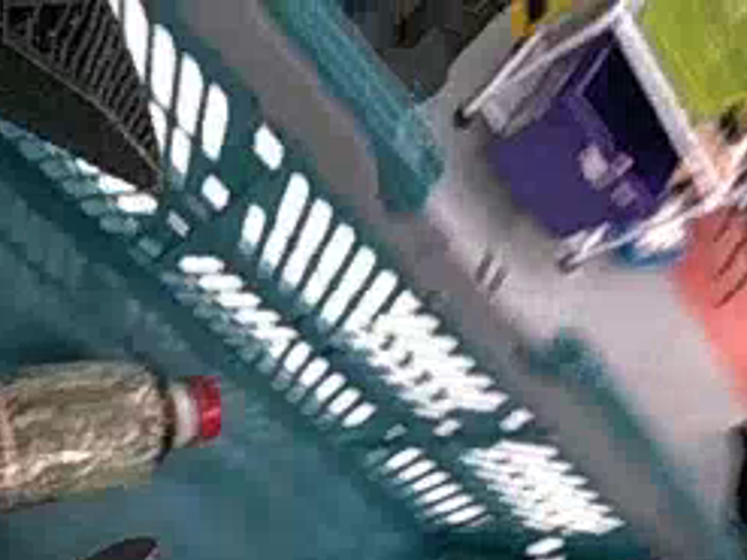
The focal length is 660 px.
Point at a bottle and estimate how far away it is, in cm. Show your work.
Location: (55, 431)
Endpoints: (62, 365), (85, 490)
Apparent span = √((85 − 62)² + (490 − 365)²) = 127 px
Actual span ≈ 6.2 cm
Depth = focal length × actual span / apparent span = 660 × 6.2 / 127 = 32.2 cm
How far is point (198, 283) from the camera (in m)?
0.383
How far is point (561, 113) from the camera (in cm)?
163.3
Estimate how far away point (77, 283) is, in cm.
38.0
